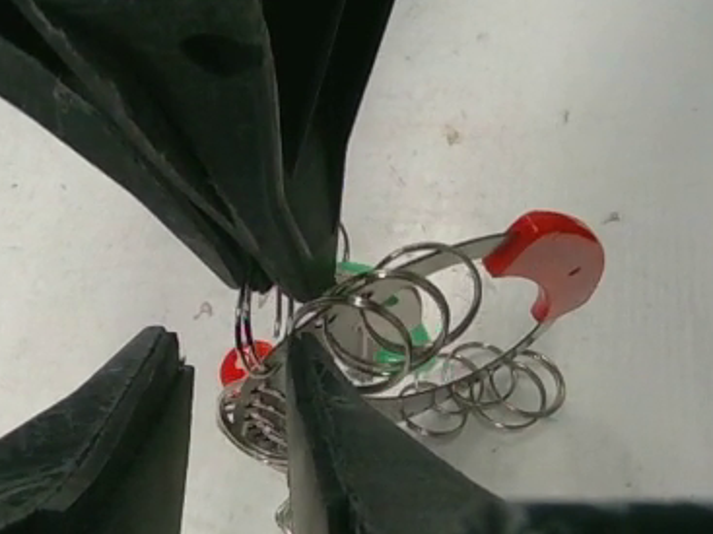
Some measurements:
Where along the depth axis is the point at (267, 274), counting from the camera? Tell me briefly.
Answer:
The distance from the camera to the point at (267, 274) is 15.3 cm.
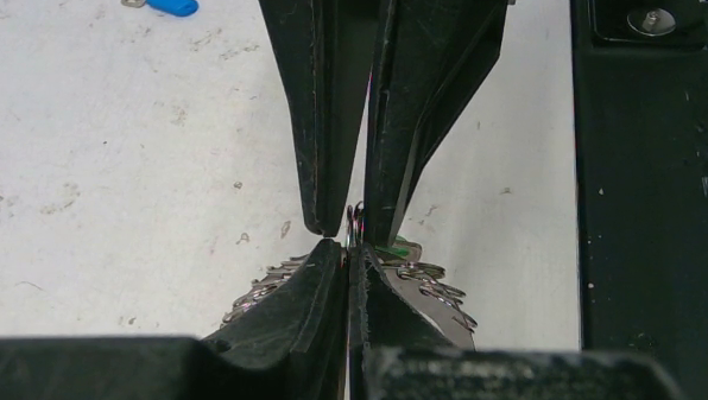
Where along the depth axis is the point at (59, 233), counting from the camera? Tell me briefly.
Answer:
The distance from the camera to the point at (59, 233) is 30.6 cm.
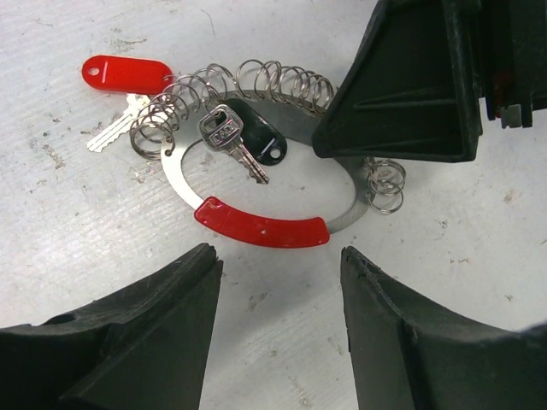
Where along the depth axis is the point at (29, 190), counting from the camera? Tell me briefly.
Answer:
The distance from the camera to the point at (29, 190) is 20.7 cm.
